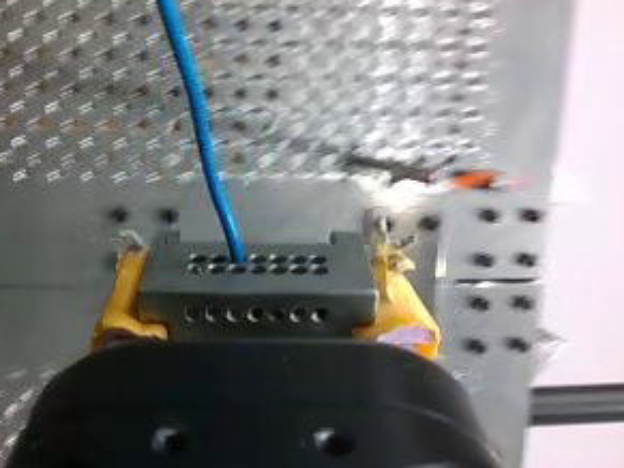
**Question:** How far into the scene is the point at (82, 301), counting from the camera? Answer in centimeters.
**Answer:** 41.8

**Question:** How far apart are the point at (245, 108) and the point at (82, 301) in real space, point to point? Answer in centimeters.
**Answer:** 16.7

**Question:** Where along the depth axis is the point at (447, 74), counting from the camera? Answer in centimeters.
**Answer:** 43.9

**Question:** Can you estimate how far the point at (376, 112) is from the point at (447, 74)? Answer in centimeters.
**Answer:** 5.3

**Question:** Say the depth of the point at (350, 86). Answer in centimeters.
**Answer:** 43.0

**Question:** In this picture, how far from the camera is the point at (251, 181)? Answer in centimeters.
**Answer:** 42.7

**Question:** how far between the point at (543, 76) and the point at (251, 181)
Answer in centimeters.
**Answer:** 20.9

